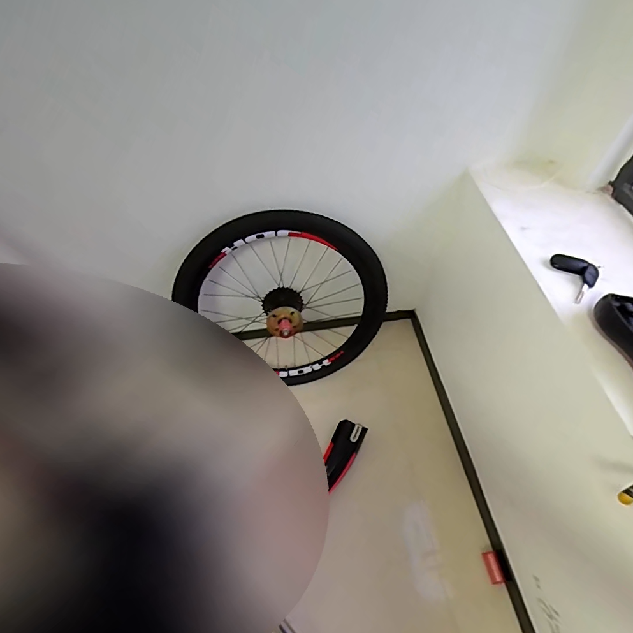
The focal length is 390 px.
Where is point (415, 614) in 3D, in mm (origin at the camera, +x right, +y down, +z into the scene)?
(218, 656, 864)

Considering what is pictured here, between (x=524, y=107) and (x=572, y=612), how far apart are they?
36.34 inches

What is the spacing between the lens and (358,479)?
38.21 inches

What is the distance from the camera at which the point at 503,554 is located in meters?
0.86

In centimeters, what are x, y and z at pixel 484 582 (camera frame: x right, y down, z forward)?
(37.6, 59.4, 87.9)

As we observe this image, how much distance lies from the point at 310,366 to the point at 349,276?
0.31m

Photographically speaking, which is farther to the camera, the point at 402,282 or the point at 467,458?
the point at 402,282

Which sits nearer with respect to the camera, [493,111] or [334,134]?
[334,134]

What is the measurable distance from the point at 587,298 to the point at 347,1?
22.11 inches

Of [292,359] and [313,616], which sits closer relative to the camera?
[313,616]

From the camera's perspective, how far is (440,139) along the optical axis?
760 mm

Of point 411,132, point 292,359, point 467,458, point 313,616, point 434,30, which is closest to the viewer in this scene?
point 434,30

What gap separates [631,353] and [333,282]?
58.9 cm

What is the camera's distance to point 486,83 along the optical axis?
2.300 feet

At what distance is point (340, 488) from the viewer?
954 millimetres

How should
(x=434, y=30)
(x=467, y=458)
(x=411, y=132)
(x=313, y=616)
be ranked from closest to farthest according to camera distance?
(x=434, y=30), (x=411, y=132), (x=313, y=616), (x=467, y=458)

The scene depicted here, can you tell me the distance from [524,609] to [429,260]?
824 millimetres

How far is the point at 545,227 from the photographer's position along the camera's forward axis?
0.75 meters

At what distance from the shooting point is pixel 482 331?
3.410 ft

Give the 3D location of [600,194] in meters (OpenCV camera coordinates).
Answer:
(0.559, -0.240, 0.775)

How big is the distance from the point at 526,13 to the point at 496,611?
1146mm

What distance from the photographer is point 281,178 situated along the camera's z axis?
0.60 meters

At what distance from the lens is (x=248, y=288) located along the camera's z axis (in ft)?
3.18
